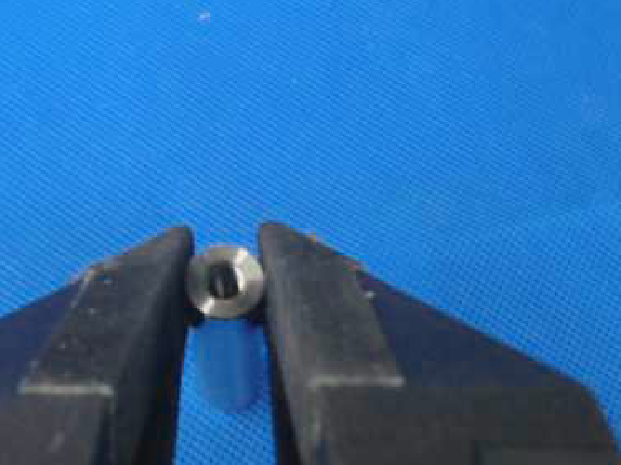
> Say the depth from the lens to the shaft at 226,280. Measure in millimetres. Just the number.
147
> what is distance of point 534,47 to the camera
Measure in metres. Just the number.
0.251
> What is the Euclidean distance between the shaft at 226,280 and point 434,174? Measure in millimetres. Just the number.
94
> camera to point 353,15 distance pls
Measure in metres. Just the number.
0.246
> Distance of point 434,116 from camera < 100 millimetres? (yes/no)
no
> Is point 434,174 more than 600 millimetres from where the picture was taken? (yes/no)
no
